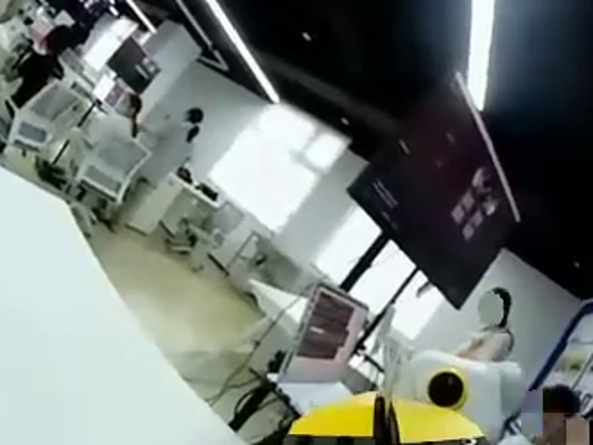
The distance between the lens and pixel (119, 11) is 5.736 meters.
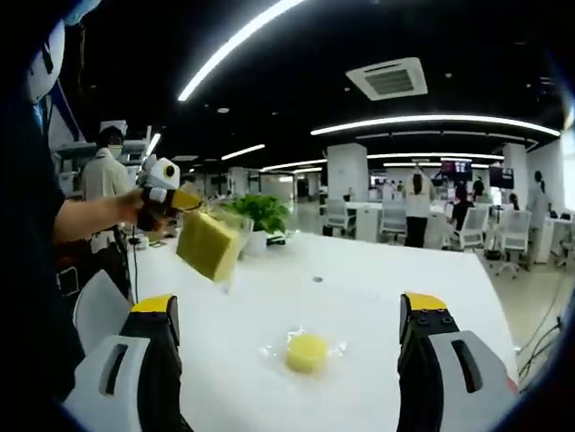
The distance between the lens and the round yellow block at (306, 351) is 0.290 meters.
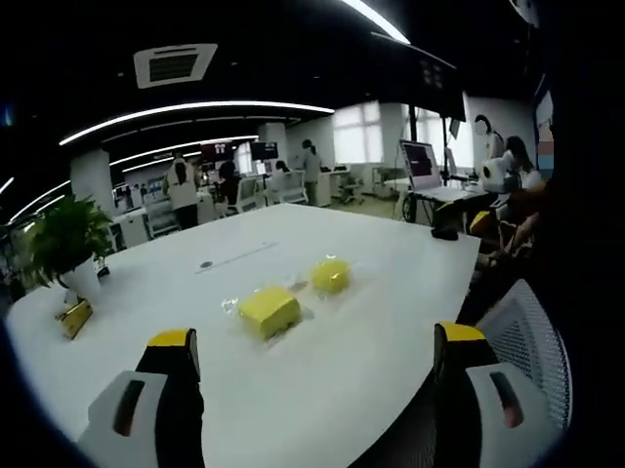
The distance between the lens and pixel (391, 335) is 0.278 meters.
